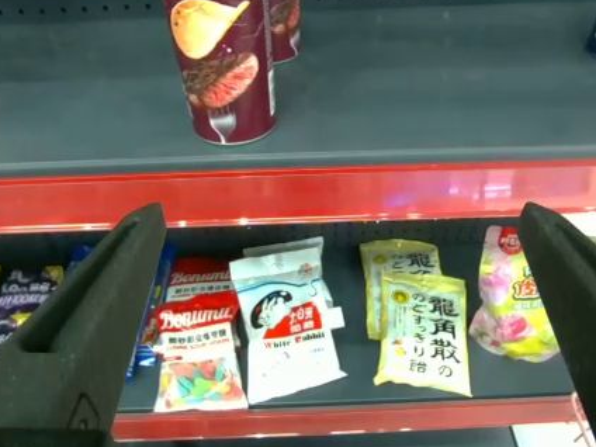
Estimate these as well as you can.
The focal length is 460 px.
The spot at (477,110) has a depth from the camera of 37.6 centimeters.
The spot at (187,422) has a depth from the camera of 63.4 centimeters.
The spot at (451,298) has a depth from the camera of 72.0 centimeters.
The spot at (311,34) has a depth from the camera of 49.6 centimeters.
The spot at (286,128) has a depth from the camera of 35.9 centimeters.
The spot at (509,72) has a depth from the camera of 42.5 centimeters.
